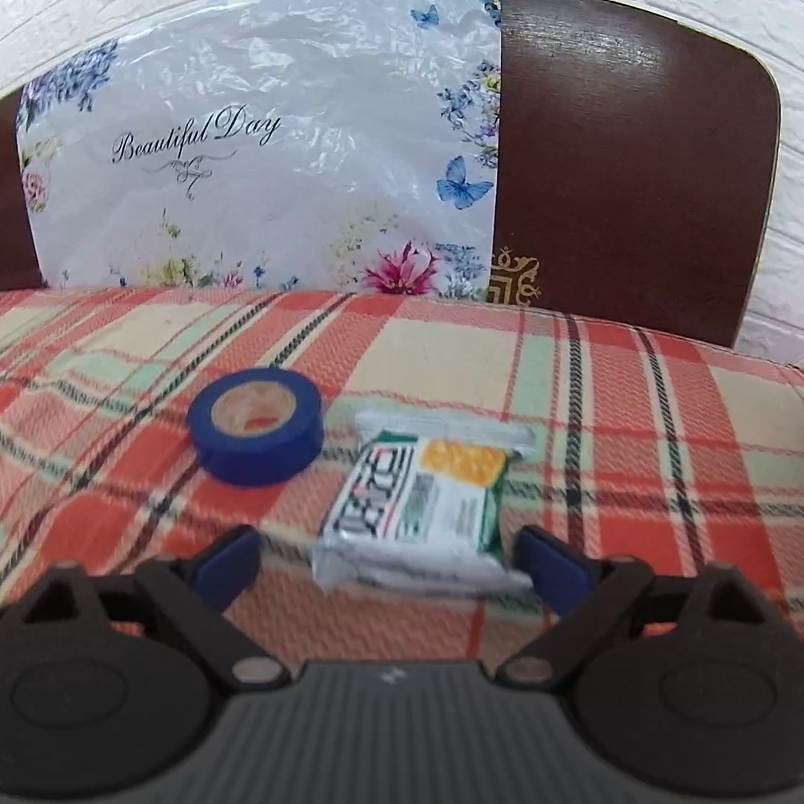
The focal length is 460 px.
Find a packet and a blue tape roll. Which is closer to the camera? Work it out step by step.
Packet: at (413, 517), depth: about 12.7 cm
Blue tape roll: at (269, 456), depth: about 16.1 cm
Comparison: 12.7 < 16.1
Closer to the camera: packet
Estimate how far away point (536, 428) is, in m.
0.193
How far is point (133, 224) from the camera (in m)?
0.332
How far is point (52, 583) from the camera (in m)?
0.068
